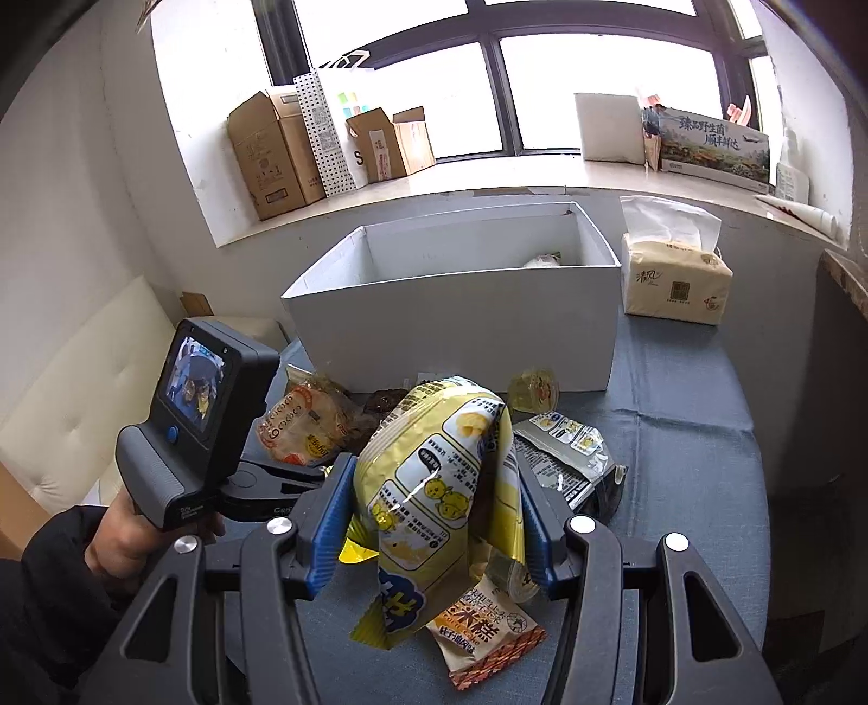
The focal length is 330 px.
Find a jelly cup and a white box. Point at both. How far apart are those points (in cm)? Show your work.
Jelly cup: pixel (535, 388), depth: about 25.5 cm
White box: pixel (461, 320), depth: about 25.5 cm
Gap across the image: about 7.9 cm
Depth gap = 25.5 - 25.5 = 0.0 cm
Total distance = sqrt(gap across the image^2 + depth gap^2) = sqrt(7.9^2 + 0.0^2) = 7.9 cm
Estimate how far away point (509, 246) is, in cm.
39.4
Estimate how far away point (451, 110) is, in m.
0.801
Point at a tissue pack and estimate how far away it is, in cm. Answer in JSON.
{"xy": [676, 277], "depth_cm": 28.0}
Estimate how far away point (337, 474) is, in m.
0.104
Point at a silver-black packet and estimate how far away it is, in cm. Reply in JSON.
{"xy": [570, 461], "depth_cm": 17.8}
